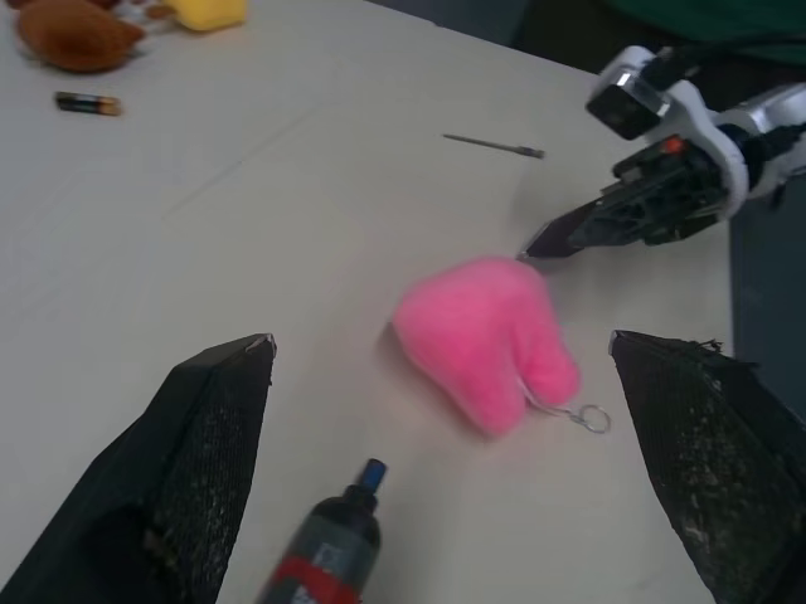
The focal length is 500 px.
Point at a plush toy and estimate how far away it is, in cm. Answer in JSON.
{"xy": [476, 326], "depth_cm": 24.3}
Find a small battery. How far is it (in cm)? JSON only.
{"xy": [68, 101], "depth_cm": 39.2}
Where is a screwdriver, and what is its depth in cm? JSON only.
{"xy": [527, 151], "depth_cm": 46.8}
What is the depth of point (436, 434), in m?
0.253
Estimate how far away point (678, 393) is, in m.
0.079
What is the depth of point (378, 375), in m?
0.271
